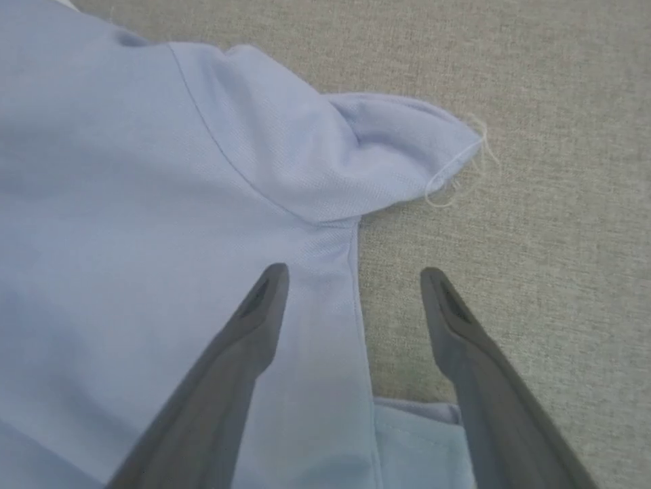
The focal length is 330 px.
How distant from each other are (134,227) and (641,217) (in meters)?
0.210

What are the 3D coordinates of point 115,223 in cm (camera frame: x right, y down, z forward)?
(-9.0, -0.9, 14.7)

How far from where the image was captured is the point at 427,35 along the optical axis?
154 mm

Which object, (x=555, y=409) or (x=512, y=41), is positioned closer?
(x=555, y=409)

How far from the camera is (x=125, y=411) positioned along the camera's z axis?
131 mm

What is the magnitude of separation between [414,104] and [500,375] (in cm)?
11.0

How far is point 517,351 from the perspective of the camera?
124 mm

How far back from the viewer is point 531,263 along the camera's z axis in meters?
0.128

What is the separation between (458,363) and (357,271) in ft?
0.198

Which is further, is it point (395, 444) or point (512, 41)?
point (512, 41)

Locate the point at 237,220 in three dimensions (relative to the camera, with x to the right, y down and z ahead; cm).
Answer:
(-3.6, -1.0, 14.1)

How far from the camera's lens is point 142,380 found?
0.440 ft

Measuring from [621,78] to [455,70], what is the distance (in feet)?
0.242

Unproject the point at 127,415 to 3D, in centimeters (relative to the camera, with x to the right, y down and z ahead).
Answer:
(-7.6, 6.6, 13.1)

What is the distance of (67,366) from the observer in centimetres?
13.7

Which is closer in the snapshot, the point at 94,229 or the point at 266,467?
the point at 266,467

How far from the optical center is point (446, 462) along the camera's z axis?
11.8cm

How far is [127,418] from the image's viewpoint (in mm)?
131

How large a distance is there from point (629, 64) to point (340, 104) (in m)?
0.133

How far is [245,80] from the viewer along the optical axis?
0.141 m

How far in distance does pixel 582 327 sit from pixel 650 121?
3.75 inches
